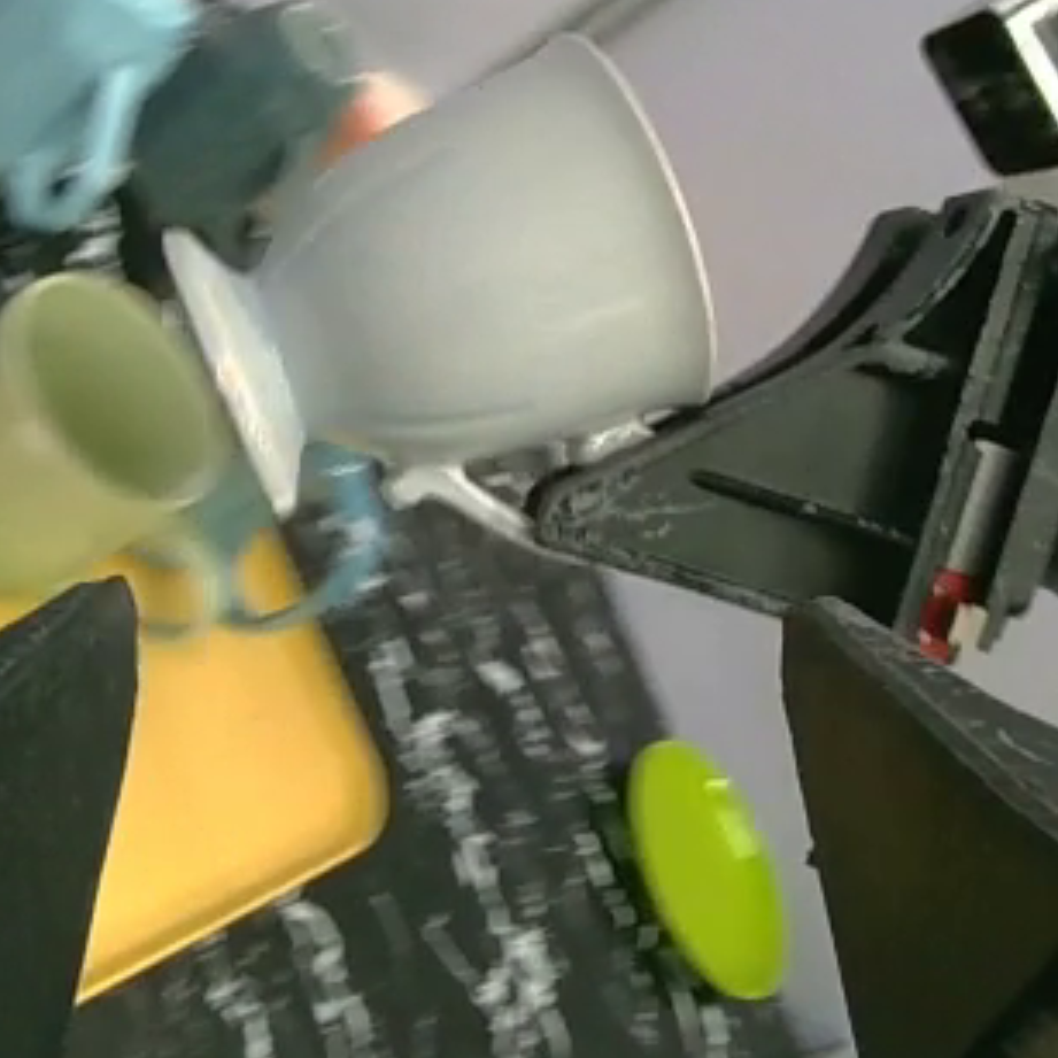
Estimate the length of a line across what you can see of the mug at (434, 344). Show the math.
Real size: about 9.5 cm
Edge pixels: (242, 442), (688, 217)
Size in pixels = sqrt((688 - 242)^2 + (442 - 217)^2) = 500 px
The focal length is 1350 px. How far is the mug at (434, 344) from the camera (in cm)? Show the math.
Distance = focal length * real size / size in pixels = 1350 * 9.5 / 500 = 25.6 cm
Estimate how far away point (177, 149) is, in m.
0.660
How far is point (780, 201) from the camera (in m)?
0.927
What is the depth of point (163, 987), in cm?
45.2
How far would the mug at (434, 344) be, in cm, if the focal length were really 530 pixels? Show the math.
Distance = focal length * real size / size in pixels = 530 * 9.5 / 500 = 10.1 cm
